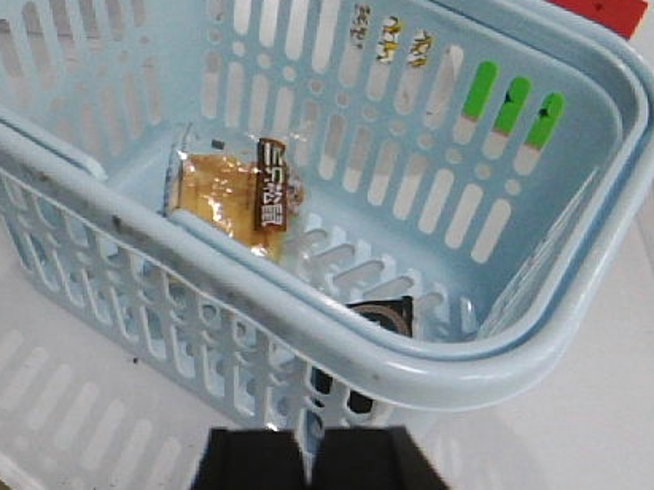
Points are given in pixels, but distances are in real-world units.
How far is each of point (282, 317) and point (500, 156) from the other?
0.21 metres

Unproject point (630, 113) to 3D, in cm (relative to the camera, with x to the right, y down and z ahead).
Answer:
(13.6, -5.8, 36.2)

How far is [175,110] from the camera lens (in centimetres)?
53.4

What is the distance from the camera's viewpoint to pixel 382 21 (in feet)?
1.39

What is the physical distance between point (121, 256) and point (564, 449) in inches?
10.83

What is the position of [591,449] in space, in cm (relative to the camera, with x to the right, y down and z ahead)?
(15.1, 11.8, 45.5)

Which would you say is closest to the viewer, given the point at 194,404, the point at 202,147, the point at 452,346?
the point at 452,346

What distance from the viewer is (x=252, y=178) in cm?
47.2

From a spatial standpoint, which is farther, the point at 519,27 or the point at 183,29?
the point at 183,29

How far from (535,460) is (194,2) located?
0.34 metres

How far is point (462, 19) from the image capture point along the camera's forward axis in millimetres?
403

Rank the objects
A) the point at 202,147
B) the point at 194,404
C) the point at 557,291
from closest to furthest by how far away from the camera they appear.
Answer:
1. the point at 557,291
2. the point at 194,404
3. the point at 202,147

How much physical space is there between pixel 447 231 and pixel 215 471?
1.313 ft

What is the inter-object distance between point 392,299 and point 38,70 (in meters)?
0.23

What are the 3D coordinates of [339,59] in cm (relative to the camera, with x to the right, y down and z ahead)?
(0.7, -10.6, 45.4)

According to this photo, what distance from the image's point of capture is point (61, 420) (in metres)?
0.42

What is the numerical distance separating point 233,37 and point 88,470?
0.27 m

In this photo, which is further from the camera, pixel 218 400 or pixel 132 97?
pixel 132 97

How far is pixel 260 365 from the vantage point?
0.35 meters

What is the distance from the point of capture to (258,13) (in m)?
0.47

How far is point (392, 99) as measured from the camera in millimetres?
452

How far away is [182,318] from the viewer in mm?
364

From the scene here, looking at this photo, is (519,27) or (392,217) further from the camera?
(392,217)
